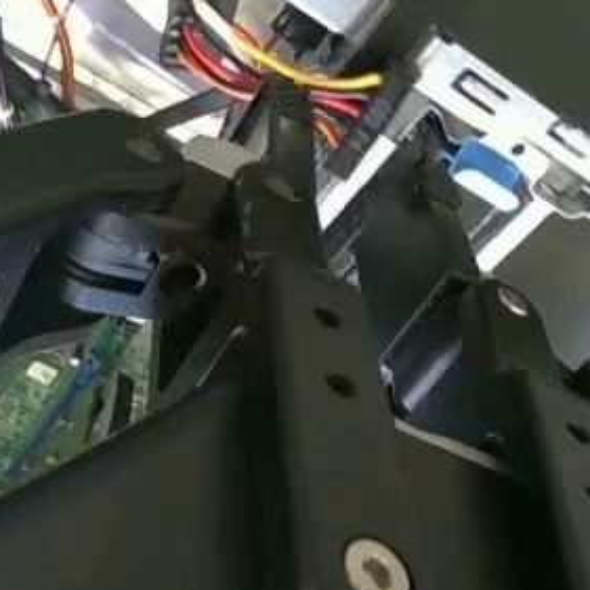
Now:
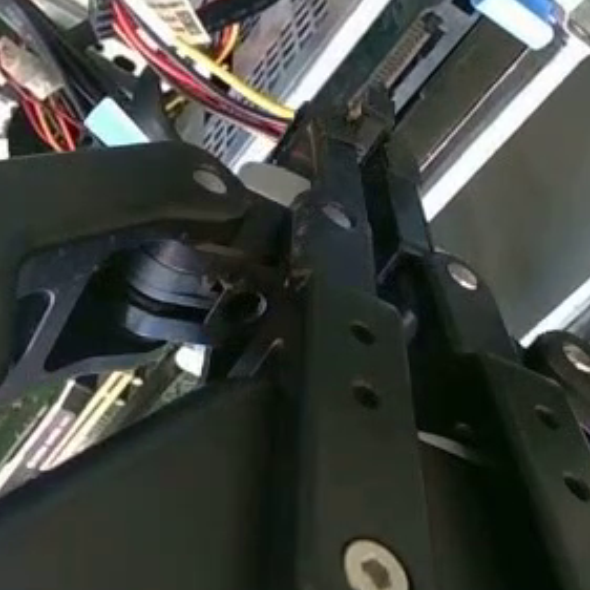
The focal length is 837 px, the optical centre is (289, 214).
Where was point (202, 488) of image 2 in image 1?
on the gripper
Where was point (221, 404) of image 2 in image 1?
on the gripper
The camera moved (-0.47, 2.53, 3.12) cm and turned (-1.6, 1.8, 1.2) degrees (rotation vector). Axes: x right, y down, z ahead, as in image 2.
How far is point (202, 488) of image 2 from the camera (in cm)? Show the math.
Match in image 1: it moves with the camera, so can't triangulate
Estimated depth ≈ 7.1 cm
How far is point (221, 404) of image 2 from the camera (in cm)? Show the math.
Match in image 1: it moves with the camera, so can't triangulate
Estimated depth ≈ 8.2 cm
